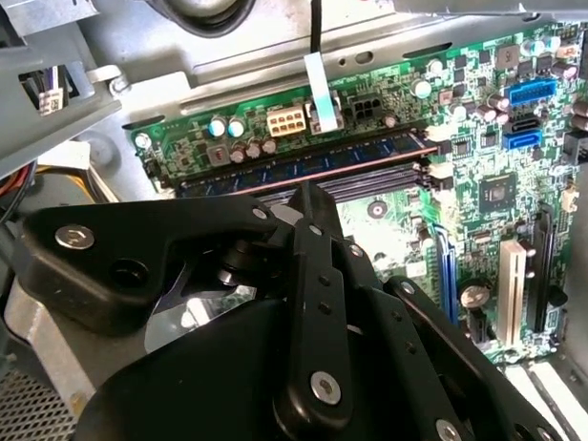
Query: Quick one: depth of the spot at (246, 59)? A rough figure will do.
Result: about 199 mm
Query: What depth does the camera see the spot at (99, 208) at? A rough figure will do.
Result: about 80 mm
Query: Ranking the spot at (485, 370) and the spot at (409, 50) by distance from the camera, which comes out farther?
Result: the spot at (409, 50)
Query: Which is the far one, the spot at (182, 275) or the spot at (455, 202)?
Result: the spot at (455, 202)
Query: distance camera the spot at (59, 91)
A rough figure will do.
Result: about 163 mm
Query: Measure how far the spot at (59, 91) and the spot at (182, 275) are from each other. A rough figure will do.
Result: about 122 mm
Query: Please give distance of the spot at (246, 59) from the spot at (455, 202). A rough figure will do.
Result: about 147 mm
